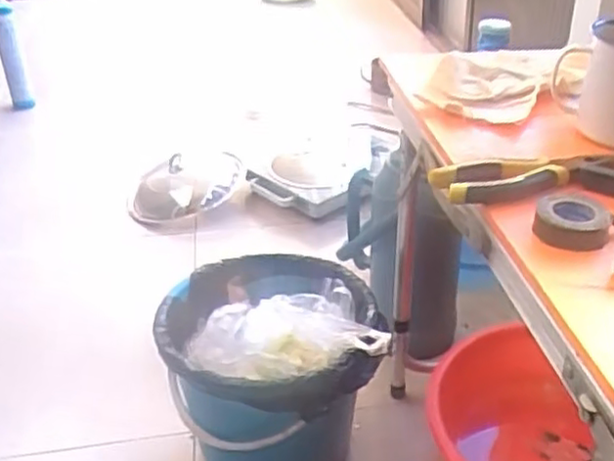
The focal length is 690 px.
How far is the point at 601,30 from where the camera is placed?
23.03 inches

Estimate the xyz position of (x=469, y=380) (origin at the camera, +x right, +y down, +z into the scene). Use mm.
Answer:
(249, 229, 1028)

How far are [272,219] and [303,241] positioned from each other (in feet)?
0.32

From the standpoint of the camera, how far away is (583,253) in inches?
18.45

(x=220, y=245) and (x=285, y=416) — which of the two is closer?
(x=285, y=416)

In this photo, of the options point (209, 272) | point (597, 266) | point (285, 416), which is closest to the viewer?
point (597, 266)

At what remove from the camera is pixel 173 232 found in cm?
162.5

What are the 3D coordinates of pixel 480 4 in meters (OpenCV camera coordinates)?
(0.532, -0.691, 2.122)

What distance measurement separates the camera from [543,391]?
1.01m

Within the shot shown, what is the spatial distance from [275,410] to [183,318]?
0.746 feet

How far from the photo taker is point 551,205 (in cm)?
48.6

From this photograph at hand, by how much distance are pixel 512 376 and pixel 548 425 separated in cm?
9.4

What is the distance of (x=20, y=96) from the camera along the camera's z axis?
7.630 feet

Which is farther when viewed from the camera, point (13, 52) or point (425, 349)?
point (13, 52)

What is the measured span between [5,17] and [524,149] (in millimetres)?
2058

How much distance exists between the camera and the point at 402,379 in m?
1.08

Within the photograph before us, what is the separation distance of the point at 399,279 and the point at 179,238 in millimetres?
775

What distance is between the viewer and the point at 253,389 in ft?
2.72

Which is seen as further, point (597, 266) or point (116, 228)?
point (116, 228)

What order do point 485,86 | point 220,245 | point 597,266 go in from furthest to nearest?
1. point 220,245
2. point 485,86
3. point 597,266

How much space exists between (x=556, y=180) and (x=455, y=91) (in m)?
0.19

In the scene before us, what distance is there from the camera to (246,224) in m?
1.64

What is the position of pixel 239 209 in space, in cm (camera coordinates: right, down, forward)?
(-16.1, -4.8, 168.6)
